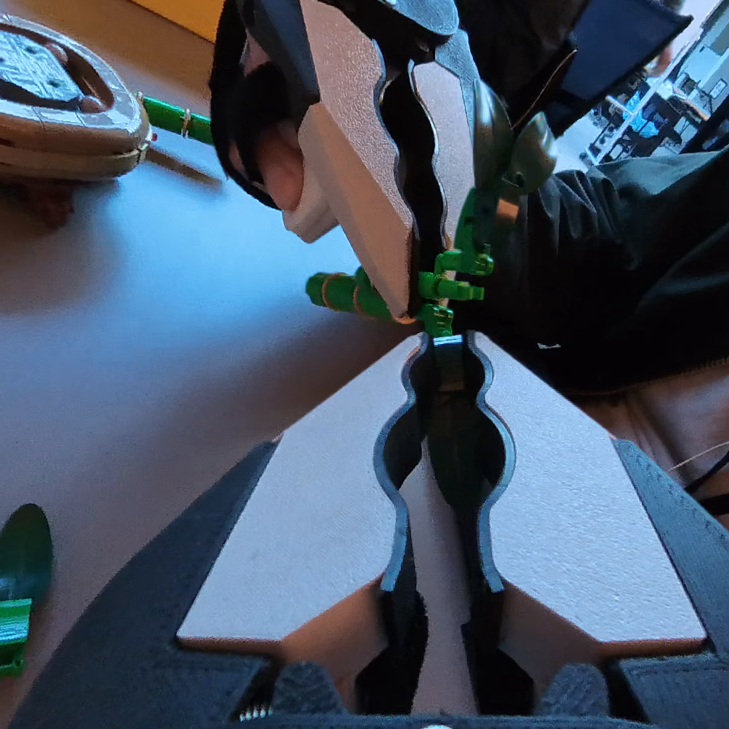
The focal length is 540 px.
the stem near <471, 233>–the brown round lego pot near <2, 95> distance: 229mm
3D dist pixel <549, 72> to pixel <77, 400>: 1226mm
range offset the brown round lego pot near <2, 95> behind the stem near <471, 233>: 121mm
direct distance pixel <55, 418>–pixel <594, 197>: 369mm
